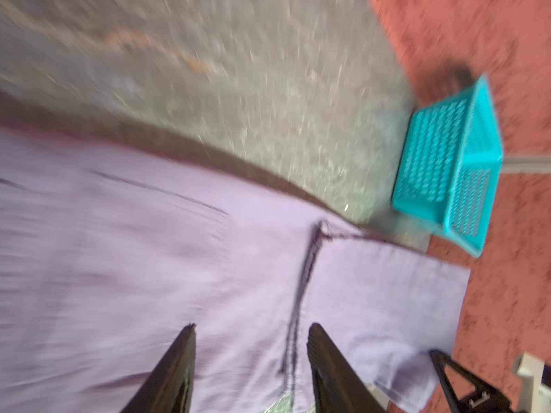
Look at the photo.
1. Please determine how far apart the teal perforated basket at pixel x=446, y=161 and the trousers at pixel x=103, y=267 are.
0.509 m
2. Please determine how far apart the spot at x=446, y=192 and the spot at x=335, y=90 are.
0.249 m
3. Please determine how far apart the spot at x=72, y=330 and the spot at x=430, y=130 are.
0.579 m
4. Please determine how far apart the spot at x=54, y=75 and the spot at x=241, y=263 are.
0.203 m
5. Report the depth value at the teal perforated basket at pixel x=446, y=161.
0.429 m
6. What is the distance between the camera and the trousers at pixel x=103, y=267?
0.156 m
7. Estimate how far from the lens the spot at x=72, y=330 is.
0.147 m
